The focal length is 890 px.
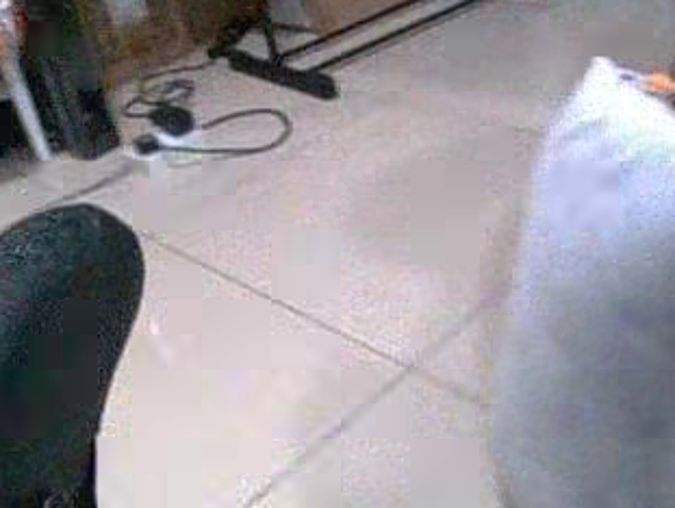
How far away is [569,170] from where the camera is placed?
25.62 inches

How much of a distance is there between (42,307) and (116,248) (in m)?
0.02

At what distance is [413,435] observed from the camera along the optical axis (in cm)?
93.7

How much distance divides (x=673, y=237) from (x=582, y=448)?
0.20m

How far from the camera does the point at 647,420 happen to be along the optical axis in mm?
616

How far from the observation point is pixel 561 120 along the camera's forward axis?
70.5 centimetres

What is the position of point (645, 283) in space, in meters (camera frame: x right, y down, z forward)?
(0.200, 0.018, 0.570)

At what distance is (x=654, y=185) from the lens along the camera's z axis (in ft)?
1.85

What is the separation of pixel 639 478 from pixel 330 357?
0.48 m

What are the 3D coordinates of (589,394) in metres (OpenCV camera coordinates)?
(0.182, 0.100, 0.639)

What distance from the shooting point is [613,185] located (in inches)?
23.63

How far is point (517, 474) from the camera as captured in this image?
29.94 inches

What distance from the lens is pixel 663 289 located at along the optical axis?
1.844 ft

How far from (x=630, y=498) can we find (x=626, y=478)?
0.058 ft

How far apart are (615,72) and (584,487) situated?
12.87 inches

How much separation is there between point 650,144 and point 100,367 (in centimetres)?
55.8

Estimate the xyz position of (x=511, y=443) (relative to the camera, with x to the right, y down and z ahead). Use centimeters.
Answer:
(14.9, 16.1, 76.0)

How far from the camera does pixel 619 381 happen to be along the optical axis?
2.017 feet
